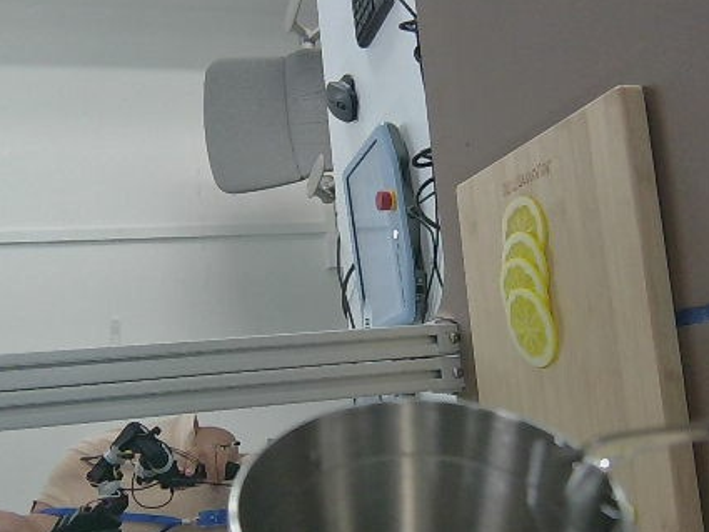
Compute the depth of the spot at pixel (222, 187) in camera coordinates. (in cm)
It's roughly 224.2 centimetres from the lens.
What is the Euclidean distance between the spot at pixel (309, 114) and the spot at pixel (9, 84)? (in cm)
Best guess: 107.4 centimetres.
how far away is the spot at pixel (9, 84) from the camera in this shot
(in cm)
261.3 centimetres from the camera.
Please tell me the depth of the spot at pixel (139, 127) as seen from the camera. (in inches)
Depth: 106.8 inches.
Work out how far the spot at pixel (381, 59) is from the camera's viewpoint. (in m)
It's roughly 1.215 metres from the lens.
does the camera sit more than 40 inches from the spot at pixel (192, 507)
Yes
